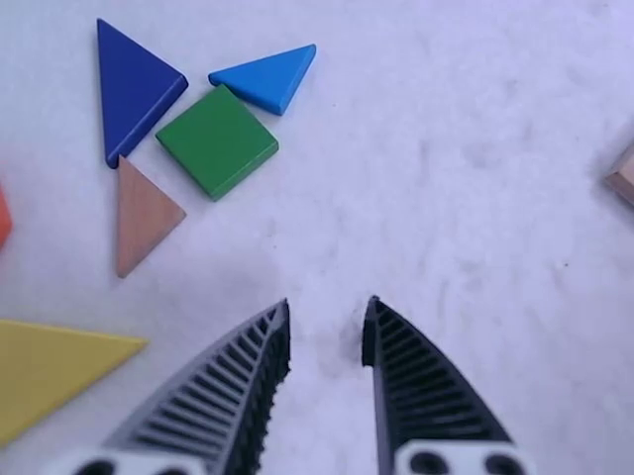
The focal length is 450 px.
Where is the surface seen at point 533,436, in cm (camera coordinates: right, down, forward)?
(8.0, 7.3, 16.7)

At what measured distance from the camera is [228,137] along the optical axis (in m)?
0.184

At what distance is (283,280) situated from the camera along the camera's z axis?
0.587 ft

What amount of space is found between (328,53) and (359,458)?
16.8 centimetres

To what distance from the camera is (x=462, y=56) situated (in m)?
0.201

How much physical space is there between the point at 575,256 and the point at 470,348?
58 millimetres

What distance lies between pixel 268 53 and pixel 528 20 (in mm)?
120

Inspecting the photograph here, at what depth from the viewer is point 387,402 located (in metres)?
0.092

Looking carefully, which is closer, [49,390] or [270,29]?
[49,390]

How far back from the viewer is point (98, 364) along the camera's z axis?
0.538 ft

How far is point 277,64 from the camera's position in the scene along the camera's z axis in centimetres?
19.3

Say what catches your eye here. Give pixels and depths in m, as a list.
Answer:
- square [215,141]: 0.183 m

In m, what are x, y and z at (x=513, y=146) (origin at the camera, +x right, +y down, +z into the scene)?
(0.084, -0.040, 0.192)

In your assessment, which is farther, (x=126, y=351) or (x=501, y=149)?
(x=501, y=149)

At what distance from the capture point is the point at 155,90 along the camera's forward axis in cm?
18.9

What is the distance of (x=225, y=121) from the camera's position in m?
0.185

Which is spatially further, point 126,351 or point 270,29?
point 270,29

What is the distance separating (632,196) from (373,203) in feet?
0.350
